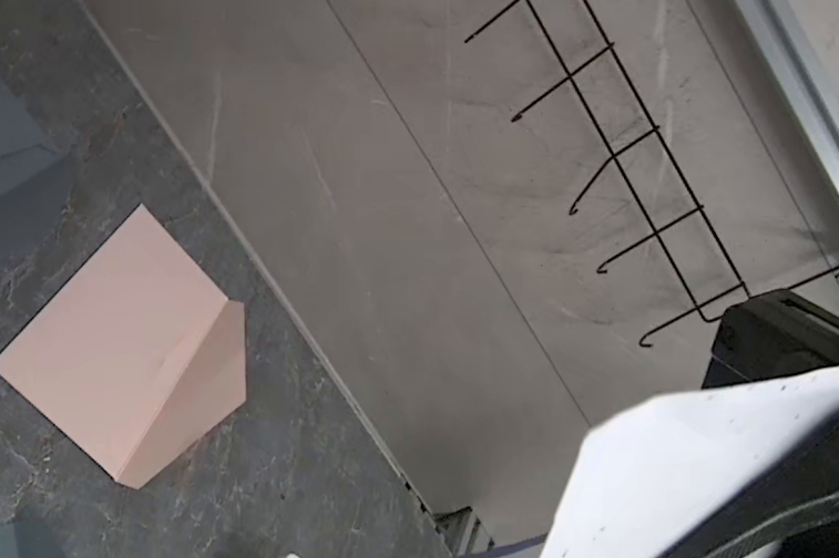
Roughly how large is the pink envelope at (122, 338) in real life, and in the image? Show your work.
Real size ≈ 15.4 cm
Endpoints: (64, 284), (214, 424)
Apparent size = √((214 − 64)² + (424 − 284)²) = 205 px
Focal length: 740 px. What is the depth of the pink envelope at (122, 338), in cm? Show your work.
Depth = focal length × real size / apparent size = 740 × 15.4 / 205 = 55.6 cm
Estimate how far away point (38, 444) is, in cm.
48.6
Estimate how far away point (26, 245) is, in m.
0.54
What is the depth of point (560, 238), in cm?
71.3
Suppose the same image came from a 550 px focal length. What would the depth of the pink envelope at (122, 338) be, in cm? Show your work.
Depth = focal length × real size / apparent size = 550 × 15.4 / 205 = 41.3 cm
